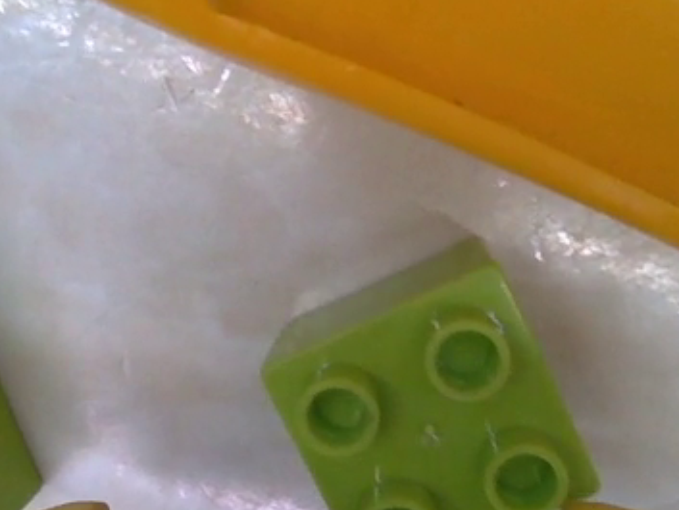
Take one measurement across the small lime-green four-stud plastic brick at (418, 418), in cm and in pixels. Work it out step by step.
Actual size ≈ 3.1 cm
Edges: (309, 469), (543, 361)
Size in the image = sqrt((543 - 309)^2 + (469 - 361)^2) = 258 px
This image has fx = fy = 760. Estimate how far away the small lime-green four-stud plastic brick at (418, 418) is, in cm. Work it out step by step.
Depth = focal length * actual size / size in the image = 760 * 3.1 / 258 = 9.1 cm
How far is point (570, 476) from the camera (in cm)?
9.0
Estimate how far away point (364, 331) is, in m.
0.089
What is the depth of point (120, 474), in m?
0.116
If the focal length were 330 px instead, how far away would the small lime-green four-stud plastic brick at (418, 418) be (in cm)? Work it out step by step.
Depth = focal length * actual size / size in the image = 330 * 3.1 / 258 = 4.0 cm
